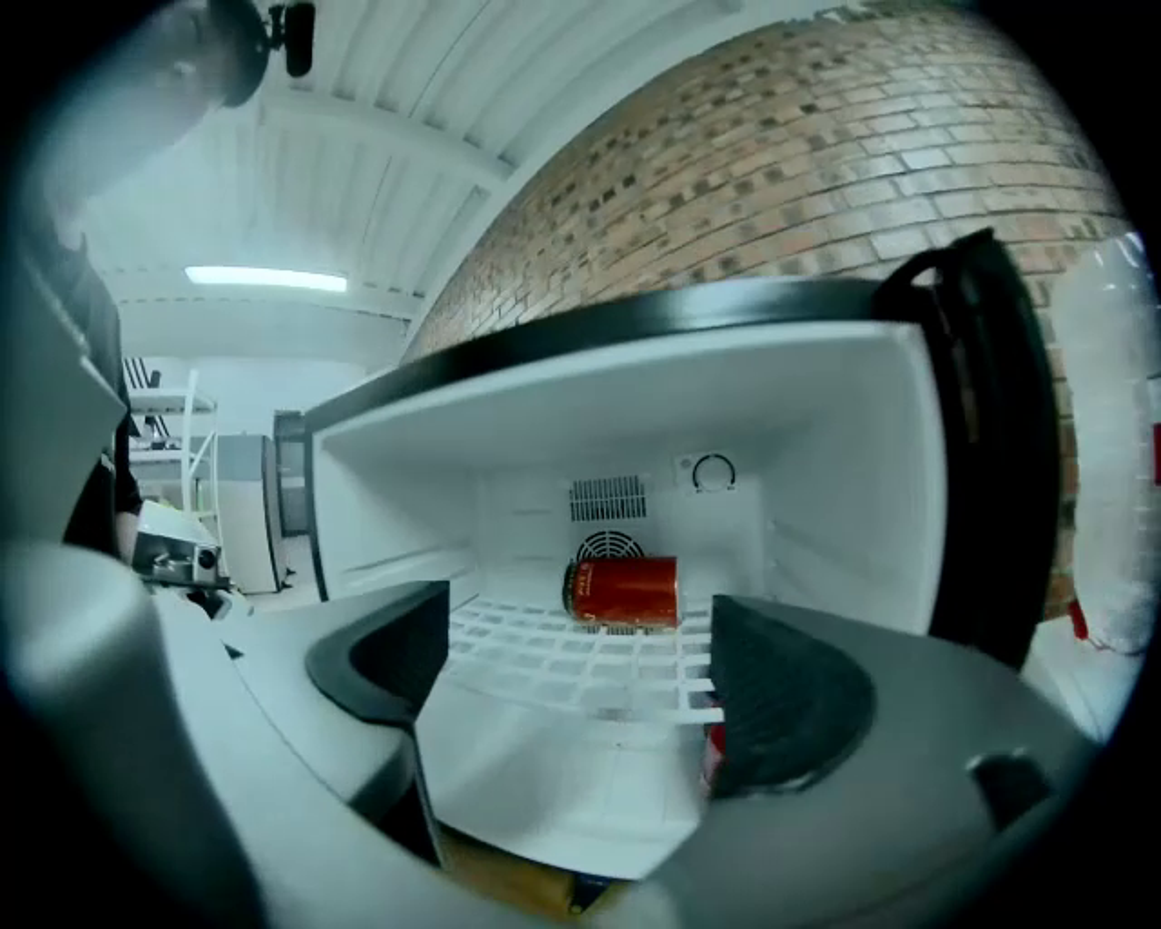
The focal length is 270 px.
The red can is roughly 6.3 cm across.
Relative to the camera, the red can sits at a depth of 23.3 cm.
